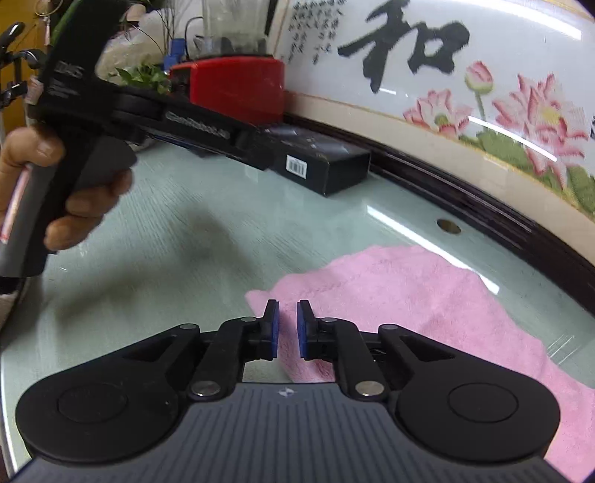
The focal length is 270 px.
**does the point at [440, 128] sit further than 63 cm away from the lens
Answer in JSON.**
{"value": false}

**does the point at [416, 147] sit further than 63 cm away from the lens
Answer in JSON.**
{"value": false}

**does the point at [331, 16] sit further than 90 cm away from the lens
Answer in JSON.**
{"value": false}

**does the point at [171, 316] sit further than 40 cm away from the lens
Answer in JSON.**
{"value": false}

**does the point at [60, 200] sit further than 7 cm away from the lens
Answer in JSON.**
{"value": true}

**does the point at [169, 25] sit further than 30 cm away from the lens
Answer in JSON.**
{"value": true}

